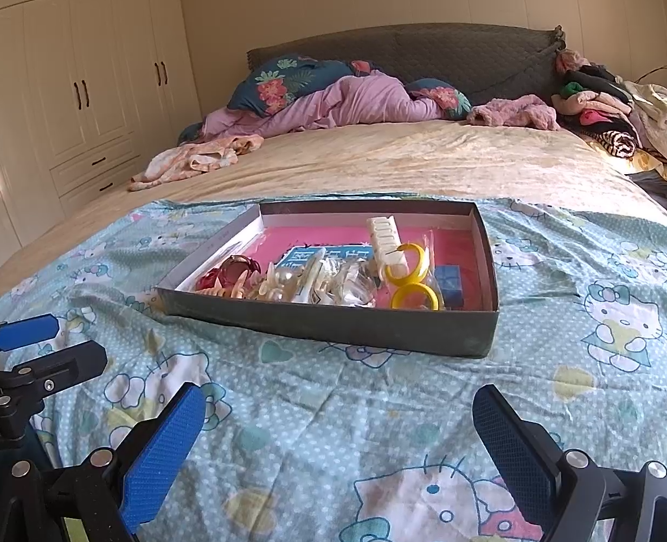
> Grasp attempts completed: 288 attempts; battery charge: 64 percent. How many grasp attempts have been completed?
A total of 288 grasp attempts have been completed.
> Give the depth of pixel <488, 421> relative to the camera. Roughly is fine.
The camera is 9cm from pixel <488, 421>.
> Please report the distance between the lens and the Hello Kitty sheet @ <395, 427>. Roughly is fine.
Approximately 19cm.
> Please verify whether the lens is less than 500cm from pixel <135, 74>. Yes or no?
Yes.
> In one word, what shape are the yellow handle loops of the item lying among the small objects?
Round
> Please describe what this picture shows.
A shallow open container holding assorted small items rests on a bed with a blue cartoon-patterned cover, with gripper fingers visible at the lower edges and bedding, clothes and a pale wardrobe behind.
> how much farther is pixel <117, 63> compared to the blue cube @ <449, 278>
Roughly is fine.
149cm, approximately.
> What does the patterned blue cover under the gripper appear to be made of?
Woven fabric
